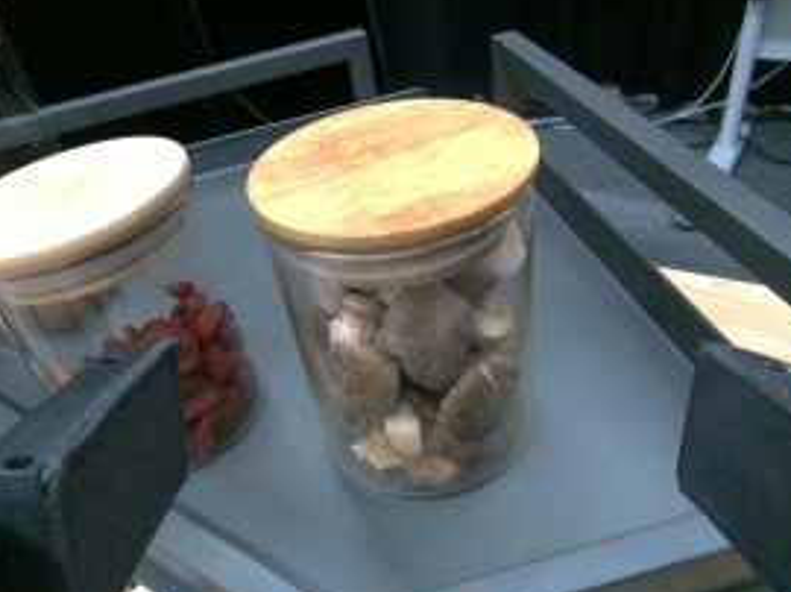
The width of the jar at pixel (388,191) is 6 centimetres.
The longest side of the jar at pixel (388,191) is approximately 11 centimetres.
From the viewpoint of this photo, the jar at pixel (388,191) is 14 centimetres away.
